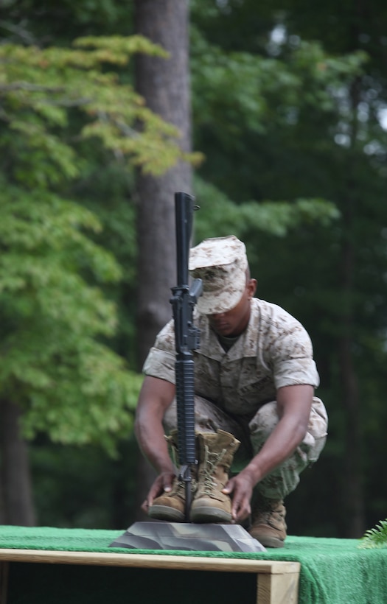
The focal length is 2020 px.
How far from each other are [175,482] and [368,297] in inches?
1114

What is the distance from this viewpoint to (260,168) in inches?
1241

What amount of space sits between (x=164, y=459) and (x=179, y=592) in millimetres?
663

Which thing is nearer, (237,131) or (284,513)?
(284,513)

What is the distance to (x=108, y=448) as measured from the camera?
2064cm

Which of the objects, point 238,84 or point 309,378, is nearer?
point 309,378

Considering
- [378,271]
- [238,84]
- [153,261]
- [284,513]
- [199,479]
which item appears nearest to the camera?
[199,479]

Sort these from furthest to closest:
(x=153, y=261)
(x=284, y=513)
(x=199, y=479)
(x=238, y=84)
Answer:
1. (x=238, y=84)
2. (x=153, y=261)
3. (x=284, y=513)
4. (x=199, y=479)

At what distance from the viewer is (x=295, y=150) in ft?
107

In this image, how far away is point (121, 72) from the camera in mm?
23859

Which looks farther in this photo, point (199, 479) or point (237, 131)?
point (237, 131)

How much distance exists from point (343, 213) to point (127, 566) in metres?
29.1

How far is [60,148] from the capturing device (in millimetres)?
17562

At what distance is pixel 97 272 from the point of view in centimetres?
1909

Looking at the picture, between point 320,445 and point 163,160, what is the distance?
819 cm

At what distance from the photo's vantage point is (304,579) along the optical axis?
5.41 metres

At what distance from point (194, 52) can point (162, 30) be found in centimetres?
624

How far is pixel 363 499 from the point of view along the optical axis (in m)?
37.6

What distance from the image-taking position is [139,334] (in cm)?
1683

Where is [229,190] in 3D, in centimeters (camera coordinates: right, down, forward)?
(56, -175, 3164)

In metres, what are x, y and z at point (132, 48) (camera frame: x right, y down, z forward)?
(-0.46, -1.91, 15.18)

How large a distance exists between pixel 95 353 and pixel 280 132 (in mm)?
12819

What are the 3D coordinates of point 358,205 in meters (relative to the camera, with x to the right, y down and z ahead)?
(2.83, -1.65, 34.69)
